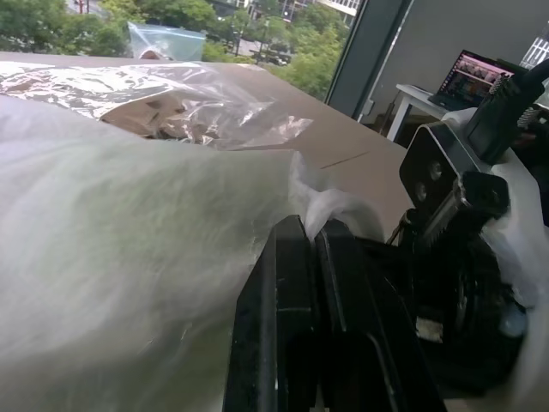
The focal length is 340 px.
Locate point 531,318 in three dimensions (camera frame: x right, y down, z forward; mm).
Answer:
(71, 30, 93)

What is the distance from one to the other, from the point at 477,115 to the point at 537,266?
5.3cm

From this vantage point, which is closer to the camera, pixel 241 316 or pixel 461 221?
pixel 241 316

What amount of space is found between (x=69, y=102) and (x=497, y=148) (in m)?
0.40

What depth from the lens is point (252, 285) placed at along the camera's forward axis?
2.76 inches

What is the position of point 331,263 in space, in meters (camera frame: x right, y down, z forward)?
(0.011, 0.011, 0.069)

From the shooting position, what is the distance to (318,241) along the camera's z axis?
0.08 meters

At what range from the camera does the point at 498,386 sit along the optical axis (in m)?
0.10

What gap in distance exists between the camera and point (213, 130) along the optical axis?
0.38 metres

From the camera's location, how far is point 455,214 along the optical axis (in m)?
0.10

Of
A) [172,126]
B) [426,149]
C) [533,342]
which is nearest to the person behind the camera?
[533,342]

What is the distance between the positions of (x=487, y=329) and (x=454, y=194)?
1.55 inches

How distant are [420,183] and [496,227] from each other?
34mm

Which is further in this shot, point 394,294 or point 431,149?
point 431,149

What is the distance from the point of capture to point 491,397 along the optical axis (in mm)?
102

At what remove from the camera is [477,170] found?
0.11 metres

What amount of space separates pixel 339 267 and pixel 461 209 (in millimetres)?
54

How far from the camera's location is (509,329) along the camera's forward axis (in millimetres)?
94

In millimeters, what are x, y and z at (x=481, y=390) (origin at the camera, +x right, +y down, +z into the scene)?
(62, 54, 101)

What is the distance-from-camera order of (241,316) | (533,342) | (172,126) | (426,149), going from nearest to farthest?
(241,316) → (533,342) → (426,149) → (172,126)

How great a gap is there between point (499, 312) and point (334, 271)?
61mm

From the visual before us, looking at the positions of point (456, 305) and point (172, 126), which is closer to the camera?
point (456, 305)

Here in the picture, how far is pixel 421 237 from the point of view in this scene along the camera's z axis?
0.11 metres
